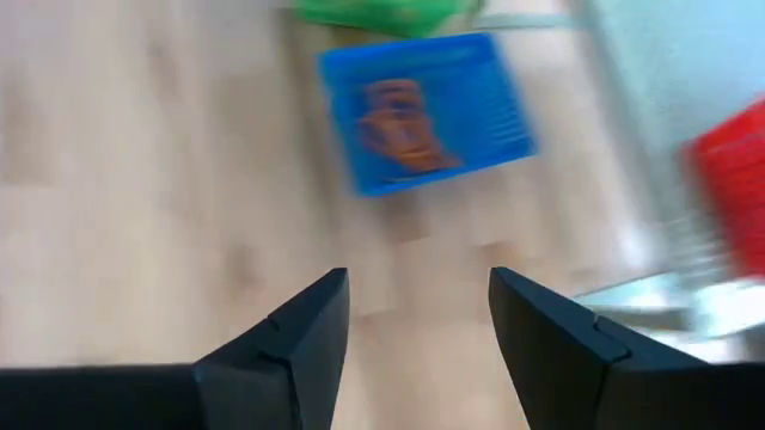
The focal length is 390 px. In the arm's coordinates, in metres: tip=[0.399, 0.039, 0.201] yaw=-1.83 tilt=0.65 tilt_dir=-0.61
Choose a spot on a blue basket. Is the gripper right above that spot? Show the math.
Blue basket: at (421, 110)
Spot straight below the gripper: (335, 300)
Error right in the image ≈ 0.071 m
Error up in the image ≈ 0.172 m
Image right, in the arm's axes = (cos(yaw), sin(yaw)) = (cos(-1.83), sin(-1.83)) = (-0.256, -0.967)
Image up, in the arm's axes = (-sin(yaw), cos(yaw)) = (0.967, -0.256)
Move = error right × image right + error up × image up = 0.071 × (-0.256, -0.967) + 0.172 × (0.967, -0.256) = (0.148, -0.113) m
Goal = tip + move = (0.399, 0.039) + (0.148, -0.113) = (0.547, -0.074) m
Distance to move = √(0.148² + (-0.113)²) = 0.186 m
Lined up (within 0.02 m)? 0.186 ≥ 0.02, so no
